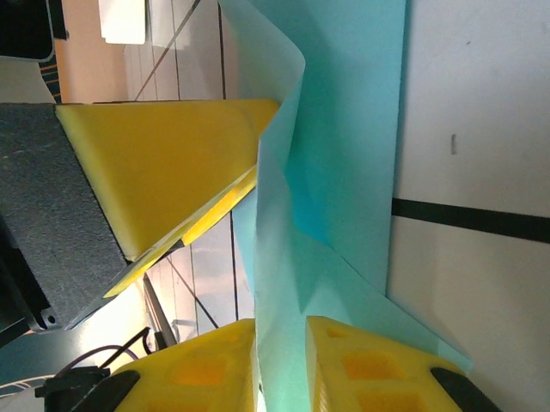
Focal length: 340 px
Q1. does the tool need to go right to center on the paper seen at [318, 244]
Yes or no?
A1. Yes

Q2. Looking at the wrist camera feed, what's the up/down separation between the paper seen at [318, 244] and the gripper's pointing line? Round it. Spell it out.
A2. Two centimetres up

